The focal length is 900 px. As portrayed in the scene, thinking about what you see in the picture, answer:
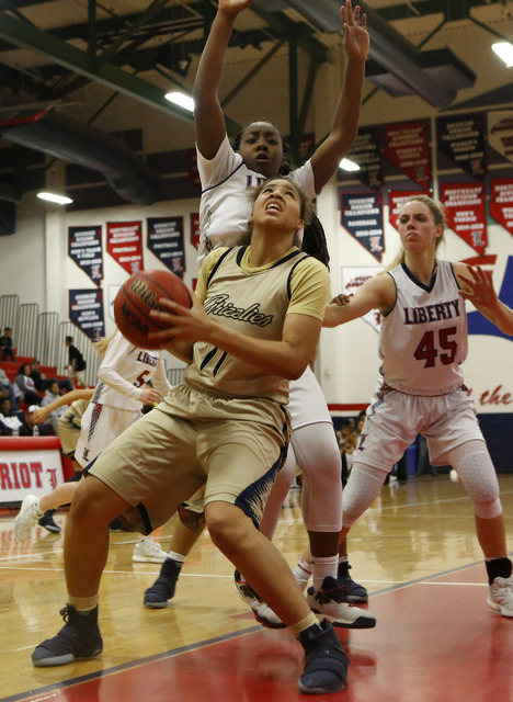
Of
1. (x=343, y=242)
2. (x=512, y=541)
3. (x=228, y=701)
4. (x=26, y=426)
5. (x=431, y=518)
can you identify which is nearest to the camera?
(x=228, y=701)

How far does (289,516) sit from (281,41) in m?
11.7

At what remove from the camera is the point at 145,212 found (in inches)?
853

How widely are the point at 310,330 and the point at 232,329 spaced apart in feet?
0.87

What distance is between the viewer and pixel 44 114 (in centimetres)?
1655

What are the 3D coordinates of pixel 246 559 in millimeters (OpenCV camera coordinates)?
(-32, 633, 2742)

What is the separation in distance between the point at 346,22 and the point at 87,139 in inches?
597

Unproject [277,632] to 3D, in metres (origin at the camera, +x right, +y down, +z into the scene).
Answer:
(0.08, 1.12, 3.60)

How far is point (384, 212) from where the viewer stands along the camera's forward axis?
1922 centimetres

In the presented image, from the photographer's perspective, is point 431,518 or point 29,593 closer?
point 29,593

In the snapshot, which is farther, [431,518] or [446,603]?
[431,518]

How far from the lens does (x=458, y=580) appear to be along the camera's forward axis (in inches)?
186

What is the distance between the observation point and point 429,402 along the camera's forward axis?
4.16 metres

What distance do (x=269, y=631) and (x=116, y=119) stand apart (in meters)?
19.7

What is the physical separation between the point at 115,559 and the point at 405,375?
2767 mm

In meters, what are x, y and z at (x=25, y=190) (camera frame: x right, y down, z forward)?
(-5.75, -4.00, 22.55)

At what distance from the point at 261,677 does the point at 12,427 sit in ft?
35.4

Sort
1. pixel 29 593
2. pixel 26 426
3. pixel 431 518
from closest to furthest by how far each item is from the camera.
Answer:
pixel 29 593 < pixel 431 518 < pixel 26 426

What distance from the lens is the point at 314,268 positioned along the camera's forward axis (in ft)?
10.2

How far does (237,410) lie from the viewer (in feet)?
9.96

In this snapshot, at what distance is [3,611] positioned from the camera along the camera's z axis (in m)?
4.14

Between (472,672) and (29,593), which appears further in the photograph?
(29,593)

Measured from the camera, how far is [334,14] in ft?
44.0
